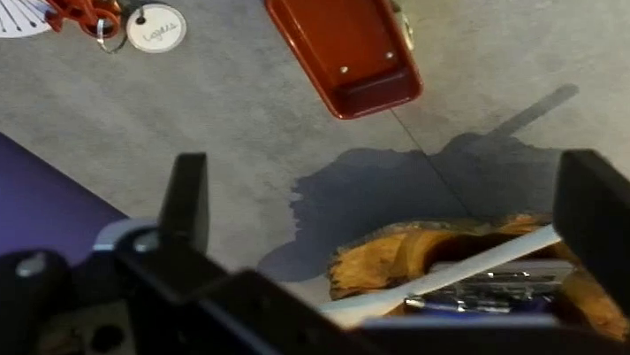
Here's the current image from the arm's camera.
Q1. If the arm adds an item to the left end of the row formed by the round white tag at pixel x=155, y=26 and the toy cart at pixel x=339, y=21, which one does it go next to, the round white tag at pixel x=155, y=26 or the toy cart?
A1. the round white tag

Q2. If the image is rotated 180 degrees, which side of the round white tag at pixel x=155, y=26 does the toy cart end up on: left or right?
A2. left

